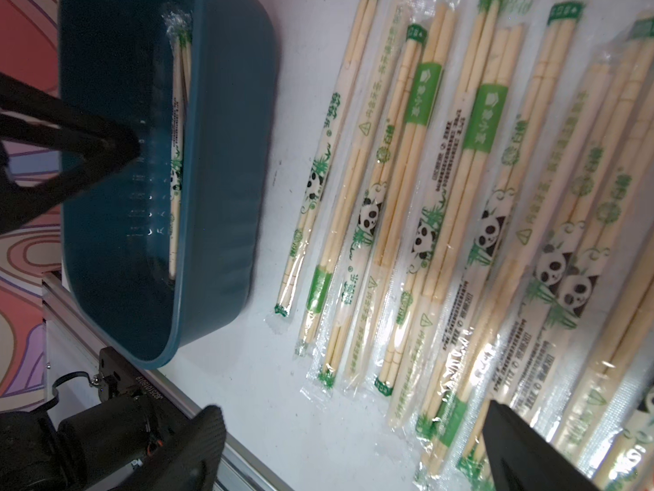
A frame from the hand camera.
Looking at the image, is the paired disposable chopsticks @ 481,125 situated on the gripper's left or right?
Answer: Looks like right.
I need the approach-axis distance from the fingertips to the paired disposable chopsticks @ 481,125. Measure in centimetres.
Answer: 9 centimetres in the pointing direction.
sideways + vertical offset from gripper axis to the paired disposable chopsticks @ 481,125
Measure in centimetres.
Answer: Go 6 centimetres to the right and 8 centimetres up.
